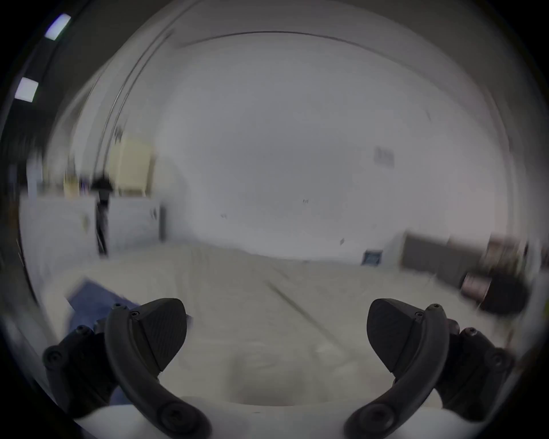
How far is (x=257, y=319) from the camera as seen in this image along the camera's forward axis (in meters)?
0.478

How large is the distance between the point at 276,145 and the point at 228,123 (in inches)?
19.98

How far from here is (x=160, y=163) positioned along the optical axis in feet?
4.398

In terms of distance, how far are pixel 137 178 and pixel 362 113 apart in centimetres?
213.4

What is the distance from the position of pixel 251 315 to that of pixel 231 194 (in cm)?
99.8

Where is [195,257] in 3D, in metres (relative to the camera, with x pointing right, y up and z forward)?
(-0.537, -0.254, 1.005)

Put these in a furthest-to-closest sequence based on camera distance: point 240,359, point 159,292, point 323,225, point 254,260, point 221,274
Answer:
point 323,225 → point 254,260 → point 221,274 → point 159,292 → point 240,359

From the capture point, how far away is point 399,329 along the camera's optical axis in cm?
4.7

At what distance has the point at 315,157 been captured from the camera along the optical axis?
1.215m

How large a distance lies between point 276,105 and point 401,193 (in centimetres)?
136.7

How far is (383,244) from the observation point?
3.920ft

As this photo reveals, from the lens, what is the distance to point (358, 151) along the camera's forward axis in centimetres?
117.8

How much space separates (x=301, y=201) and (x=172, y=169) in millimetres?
1246

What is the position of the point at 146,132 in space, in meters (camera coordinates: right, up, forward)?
(-1.502, 1.024, 1.340)

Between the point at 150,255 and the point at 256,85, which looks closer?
the point at 150,255

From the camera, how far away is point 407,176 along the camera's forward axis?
114.0 cm

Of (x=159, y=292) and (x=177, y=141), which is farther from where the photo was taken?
(x=177, y=141)

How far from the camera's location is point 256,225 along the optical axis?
1.286m

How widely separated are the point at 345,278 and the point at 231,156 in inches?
48.95

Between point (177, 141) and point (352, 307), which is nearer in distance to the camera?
point (352, 307)

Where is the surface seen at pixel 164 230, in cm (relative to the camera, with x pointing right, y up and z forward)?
(-109.5, -10.8, 137.9)

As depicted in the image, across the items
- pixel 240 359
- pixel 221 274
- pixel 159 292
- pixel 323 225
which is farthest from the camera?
pixel 323 225

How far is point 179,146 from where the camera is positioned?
1.311m
